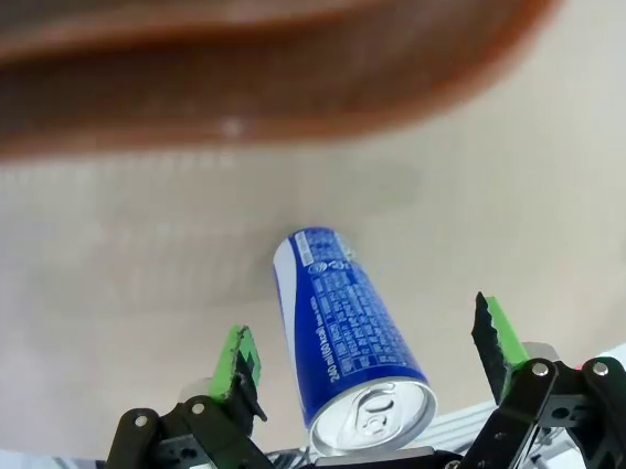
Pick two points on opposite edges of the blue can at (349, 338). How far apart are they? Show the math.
Actual size ≈ 4.7 cm
Endpoints: (289, 352), (396, 329)
Size in pixels = √((396 - 289)² + (352 - 329)²) = 109 px
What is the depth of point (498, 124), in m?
0.255
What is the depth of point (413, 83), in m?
0.230
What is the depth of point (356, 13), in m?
0.207
